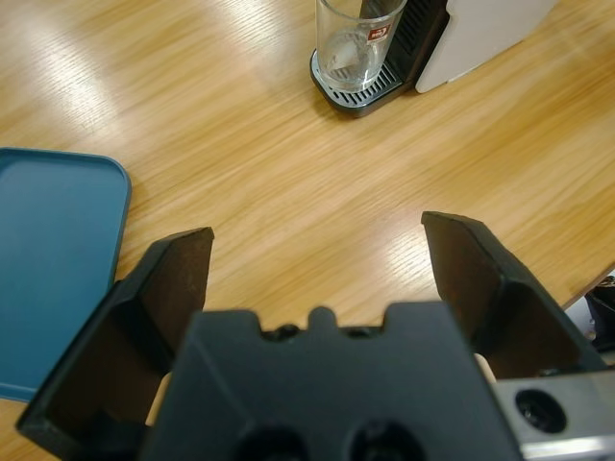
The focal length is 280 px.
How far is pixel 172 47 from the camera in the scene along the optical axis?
317 mm

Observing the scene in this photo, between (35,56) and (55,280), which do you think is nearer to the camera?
(55,280)

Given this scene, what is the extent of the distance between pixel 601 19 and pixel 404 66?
0.33m

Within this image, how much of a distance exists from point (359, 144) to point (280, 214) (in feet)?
0.38

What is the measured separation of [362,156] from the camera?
309mm

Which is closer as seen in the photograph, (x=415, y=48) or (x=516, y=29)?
(x=415, y=48)

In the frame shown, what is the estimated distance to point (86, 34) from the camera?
31.5cm

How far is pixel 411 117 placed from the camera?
31.8 cm

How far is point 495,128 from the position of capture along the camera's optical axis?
320 mm

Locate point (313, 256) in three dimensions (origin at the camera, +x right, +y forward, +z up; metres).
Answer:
(0.000, 0.291, -0.008)

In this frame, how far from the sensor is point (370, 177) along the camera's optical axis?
0.30m

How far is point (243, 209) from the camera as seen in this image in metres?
0.29

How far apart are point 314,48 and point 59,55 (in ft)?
0.95

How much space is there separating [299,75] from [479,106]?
20.7 cm

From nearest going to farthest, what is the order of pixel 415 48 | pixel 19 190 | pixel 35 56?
pixel 415 48, pixel 19 190, pixel 35 56

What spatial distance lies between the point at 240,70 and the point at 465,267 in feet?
1.09

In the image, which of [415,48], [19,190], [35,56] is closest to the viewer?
[415,48]

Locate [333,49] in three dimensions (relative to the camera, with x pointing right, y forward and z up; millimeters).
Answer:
(17, 241, 169)

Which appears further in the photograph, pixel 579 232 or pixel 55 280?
pixel 579 232

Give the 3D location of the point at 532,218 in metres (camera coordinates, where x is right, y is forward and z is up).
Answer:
(0.236, 0.306, 0.033)

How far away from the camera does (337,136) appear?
1.020ft

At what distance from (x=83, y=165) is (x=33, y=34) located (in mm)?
191

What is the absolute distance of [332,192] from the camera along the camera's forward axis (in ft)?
0.99
